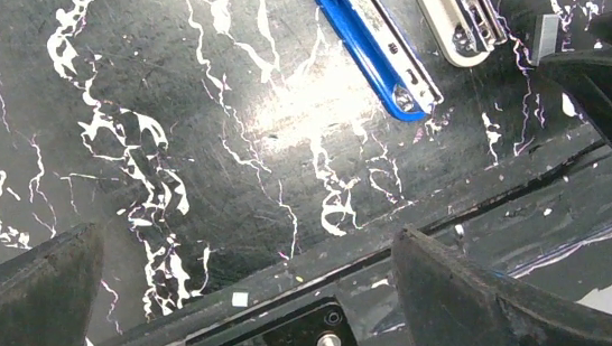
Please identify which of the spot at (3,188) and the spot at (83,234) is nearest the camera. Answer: the spot at (83,234)
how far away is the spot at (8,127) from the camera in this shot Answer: 30.3 cm
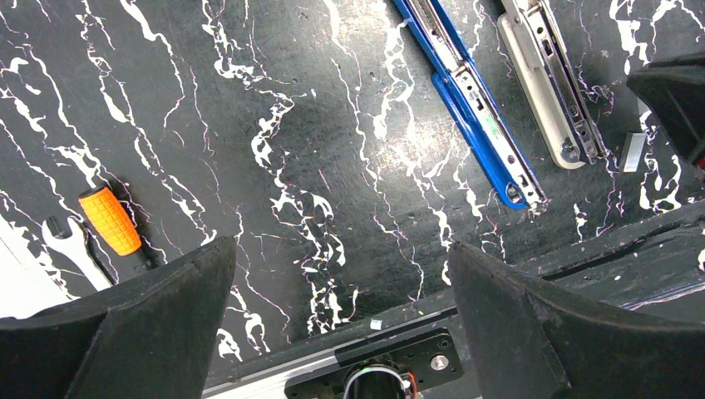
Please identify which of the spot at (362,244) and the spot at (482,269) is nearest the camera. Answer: the spot at (482,269)
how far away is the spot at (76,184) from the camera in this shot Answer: 32.1 cm
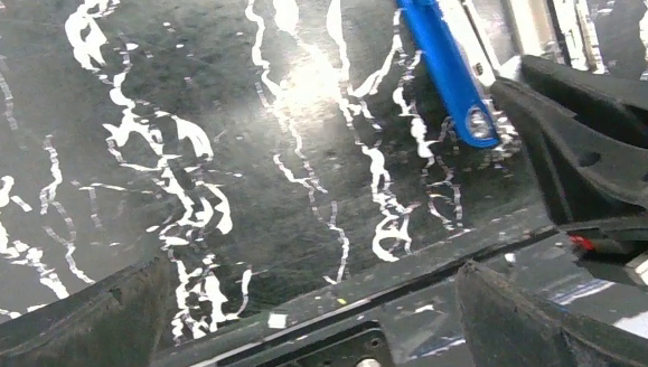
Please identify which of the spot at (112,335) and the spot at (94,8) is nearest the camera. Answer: the spot at (112,335)
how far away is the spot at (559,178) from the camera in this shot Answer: 21.1 cm
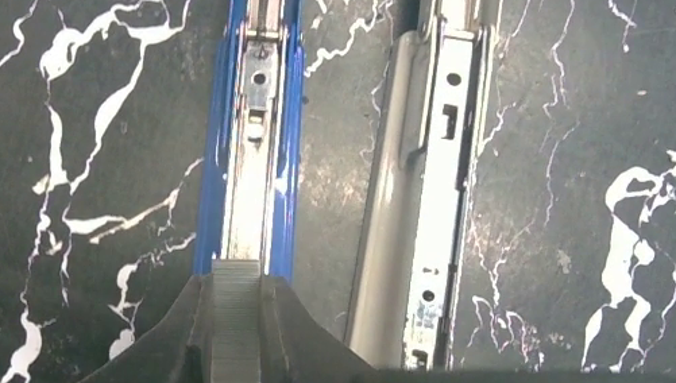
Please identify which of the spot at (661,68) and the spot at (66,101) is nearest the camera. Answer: the spot at (66,101)
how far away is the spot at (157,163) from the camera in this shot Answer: 20.6 cm
